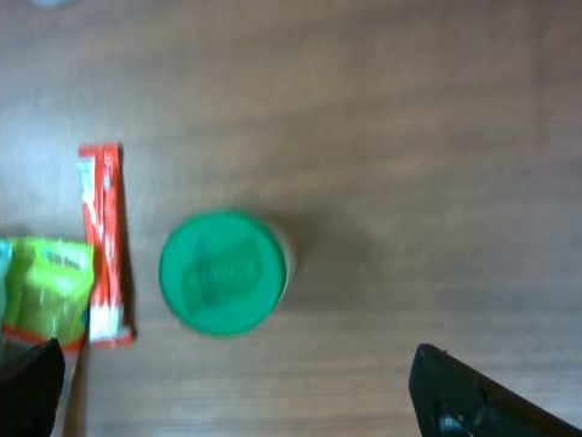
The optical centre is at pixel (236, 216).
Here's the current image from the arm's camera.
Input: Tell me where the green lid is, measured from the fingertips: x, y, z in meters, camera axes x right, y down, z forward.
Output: (-0.007, -0.012, 0.102)
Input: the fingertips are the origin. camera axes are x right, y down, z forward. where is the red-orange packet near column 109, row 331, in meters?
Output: (-0.095, 0.051, 0.199)
